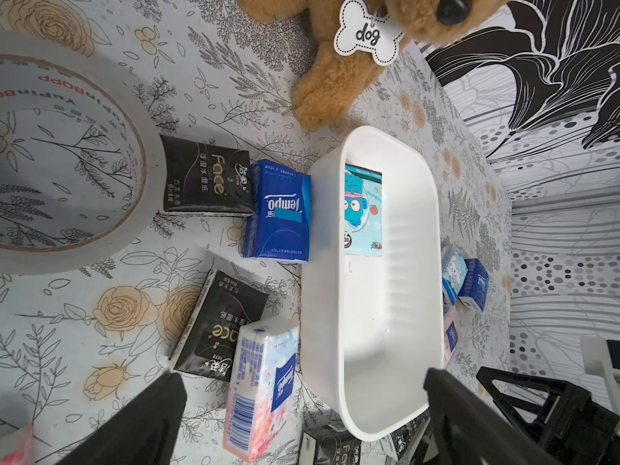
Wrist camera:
First claim: the teal pocket-tissue packet @ column 362, row 214 is closer to the camera than the tape roll. Second claim: the tape roll is closer to the camera than the teal pocket-tissue packet @ column 362, row 214. Which should be accepted, the first claim or the second claim? Answer: the second claim
If the true camera distance of the teal pocket-tissue packet @ column 362, row 214 were mistakenly recorded as the distance of the tape roll, would the recorded value for the tape roll be too high or too low? Answer: too high
If a marble started at the tape roll and rolled straight toward the left edge of the photo, would it cross the photo's centre line? Answer: no
To push the tape roll off the nearer of the photo's left and right edges, which side of it do I poke, left or right? Answer: right
Sweeping a ruler's edge bottom-to-top across the picture, which object does it meet first, the pink-white packet @ column 265, row 386 or the tape roll? Answer: the pink-white packet
